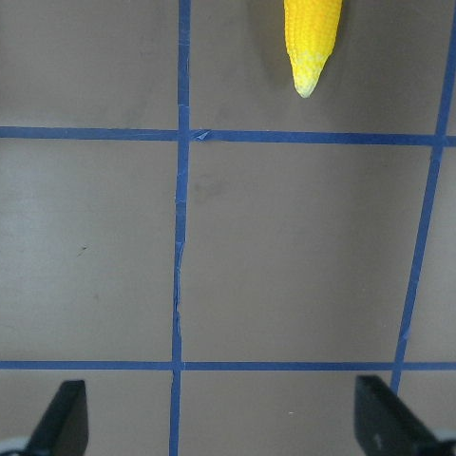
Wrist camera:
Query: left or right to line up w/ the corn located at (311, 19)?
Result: That's right.
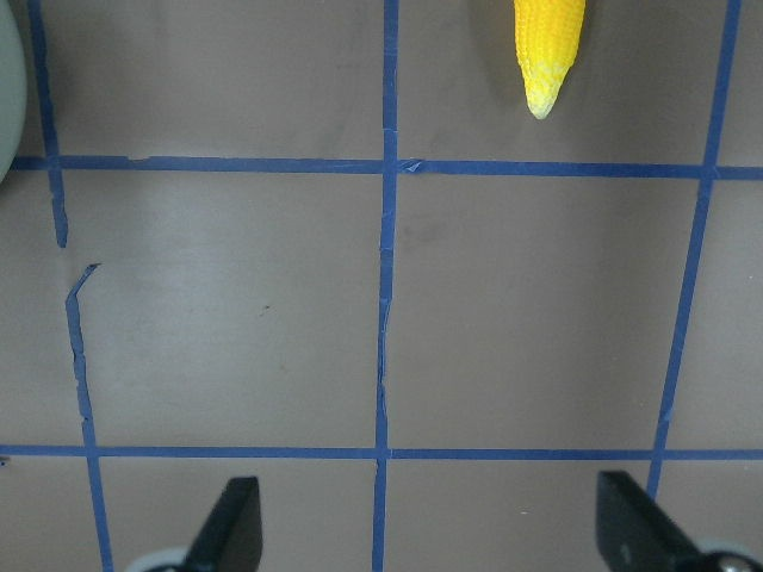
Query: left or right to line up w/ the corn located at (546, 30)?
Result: That's right.
